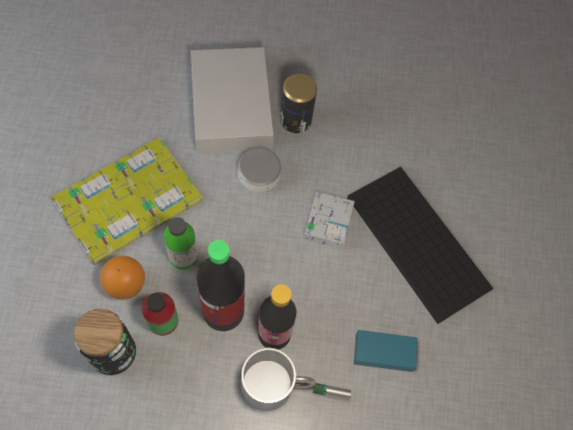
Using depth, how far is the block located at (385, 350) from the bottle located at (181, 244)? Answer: 0.40 meters.
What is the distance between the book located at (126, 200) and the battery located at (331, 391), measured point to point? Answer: 0.53 meters.
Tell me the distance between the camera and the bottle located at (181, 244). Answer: 1.18 meters.
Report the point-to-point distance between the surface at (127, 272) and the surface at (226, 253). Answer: 0.29 meters.
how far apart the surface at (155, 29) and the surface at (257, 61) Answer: 0.26 meters.
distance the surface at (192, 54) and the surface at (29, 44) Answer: 0.36 meters.
